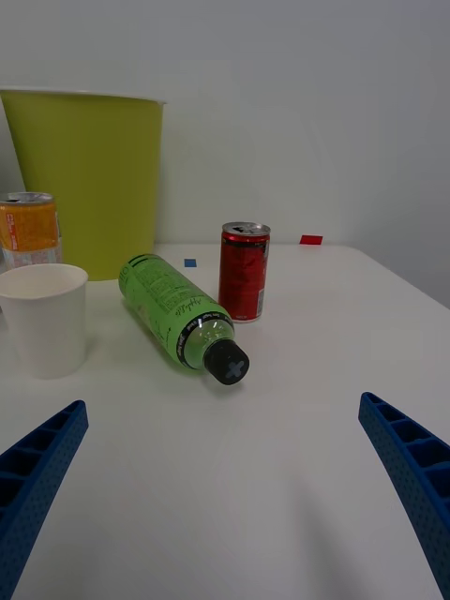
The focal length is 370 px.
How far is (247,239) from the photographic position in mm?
372

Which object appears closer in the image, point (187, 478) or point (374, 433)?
point (374, 433)

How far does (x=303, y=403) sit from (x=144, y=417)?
0.13 metres

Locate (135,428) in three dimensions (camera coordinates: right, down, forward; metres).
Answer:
(-0.064, 0.094, 0.268)

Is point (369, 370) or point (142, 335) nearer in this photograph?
point (369, 370)

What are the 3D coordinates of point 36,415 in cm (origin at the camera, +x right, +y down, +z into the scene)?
(-14.1, 8.6, 27.4)

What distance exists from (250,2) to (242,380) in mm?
542

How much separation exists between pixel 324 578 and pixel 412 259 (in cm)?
71.4

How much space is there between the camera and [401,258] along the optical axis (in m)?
0.76

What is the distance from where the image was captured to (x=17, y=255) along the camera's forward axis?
334 millimetres

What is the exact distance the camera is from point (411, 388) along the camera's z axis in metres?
0.33

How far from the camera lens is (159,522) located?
206 millimetres

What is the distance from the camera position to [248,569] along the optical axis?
0.19m

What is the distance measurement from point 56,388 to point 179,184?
1.428ft

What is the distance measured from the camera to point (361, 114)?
0.62 m

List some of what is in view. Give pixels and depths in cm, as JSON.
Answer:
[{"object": "light green bin", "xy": [86, 179], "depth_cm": 43.9}]

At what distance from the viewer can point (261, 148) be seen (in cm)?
62.7

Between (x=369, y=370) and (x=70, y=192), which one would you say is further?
(x=70, y=192)
